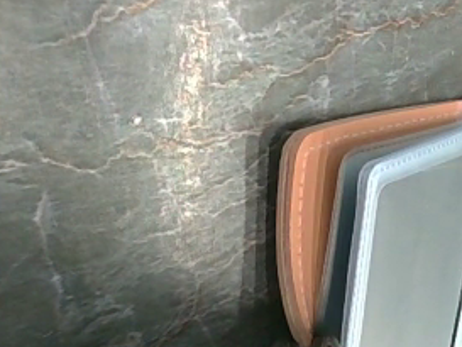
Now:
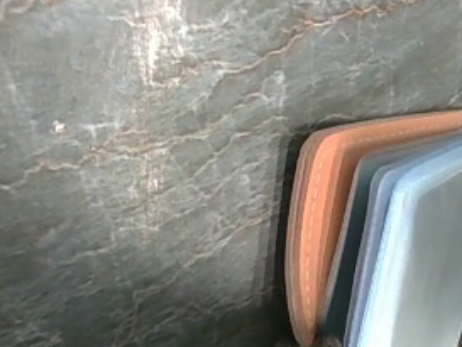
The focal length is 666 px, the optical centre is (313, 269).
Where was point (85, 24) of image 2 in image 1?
[161, 31]
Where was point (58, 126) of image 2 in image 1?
[136, 119]
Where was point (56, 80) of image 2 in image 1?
[136, 79]
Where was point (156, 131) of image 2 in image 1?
[217, 126]
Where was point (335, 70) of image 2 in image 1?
[374, 76]
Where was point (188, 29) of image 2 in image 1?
[246, 37]
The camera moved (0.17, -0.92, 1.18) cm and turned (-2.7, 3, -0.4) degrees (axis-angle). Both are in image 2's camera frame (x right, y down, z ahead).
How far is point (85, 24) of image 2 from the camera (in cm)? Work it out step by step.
Match in image 1: (161, 31)
Lens distortion: small
With the camera's turn undone = (161, 31) rotated by (2.7, -3, 0.4) degrees = (122, -10)
Disparity in x = 122 - 85 = 37 px
Pixels from centre = 122 - 313 = -191 px
Depth = (focal length · move right - pixels from centre · move ahead) / disparity = (666 · 0.17 - (-191) · 1.18) / 37 = (113.22 - (-225.38)) / 37 = 338.6 / 37 = 9.2 cm
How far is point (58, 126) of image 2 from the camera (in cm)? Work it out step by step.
Match in image 1: (136, 119)
Lens distortion: small
With the camera's turn undone = (136, 119) rotated by (2.7, -3, 0.4) degrees = (97, 82)
Disparity in y = 82 - 126 = -44 px
Pixels from centre = 82 - 269 = -187 px
Depth = (focal length · move down - pixels from centre · move ahead) / disparity = (666 · (-0.92) - (-187) · 1.18) / (-44) = (-612.72 - (-220.66)) / (-44) = -392.06 / (-44) = 8.9 cm
